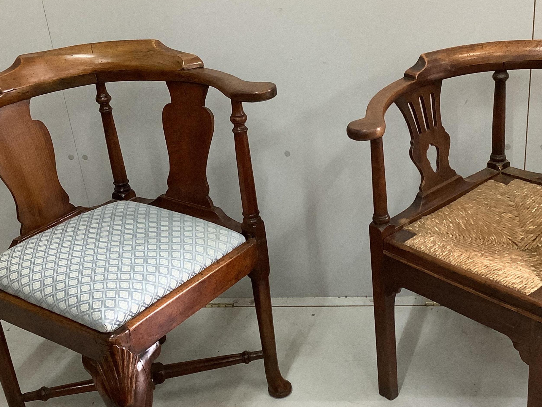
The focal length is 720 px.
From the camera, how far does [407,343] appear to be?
79.5 inches

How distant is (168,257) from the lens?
152 cm

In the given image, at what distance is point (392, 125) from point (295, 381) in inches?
29.7

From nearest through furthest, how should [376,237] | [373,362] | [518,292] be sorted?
1. [518,292]
2. [376,237]
3. [373,362]

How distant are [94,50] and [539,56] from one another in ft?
3.50

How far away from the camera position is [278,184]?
84.1 inches

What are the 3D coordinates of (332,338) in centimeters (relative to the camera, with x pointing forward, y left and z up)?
(208, -18, -40)

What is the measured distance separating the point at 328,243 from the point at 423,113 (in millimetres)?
622

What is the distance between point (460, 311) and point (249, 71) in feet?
2.96

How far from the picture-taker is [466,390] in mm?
1807

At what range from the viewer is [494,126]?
6.01 ft

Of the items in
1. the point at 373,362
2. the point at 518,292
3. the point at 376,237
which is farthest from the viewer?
the point at 373,362

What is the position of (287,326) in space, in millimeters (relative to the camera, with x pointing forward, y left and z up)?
(2159, -50, -372)

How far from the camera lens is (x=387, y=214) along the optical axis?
1.62 m

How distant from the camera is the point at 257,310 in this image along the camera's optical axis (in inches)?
69.0

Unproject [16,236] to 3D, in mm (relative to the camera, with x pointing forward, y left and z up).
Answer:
(2367, 822, -109)

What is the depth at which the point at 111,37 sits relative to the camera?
2.02 metres

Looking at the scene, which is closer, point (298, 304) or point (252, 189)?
point (252, 189)

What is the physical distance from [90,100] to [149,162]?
24 centimetres

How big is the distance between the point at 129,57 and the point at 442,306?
1174 mm

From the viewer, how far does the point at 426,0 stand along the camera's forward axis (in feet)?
6.08

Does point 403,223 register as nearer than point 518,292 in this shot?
No

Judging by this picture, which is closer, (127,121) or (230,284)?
(230,284)
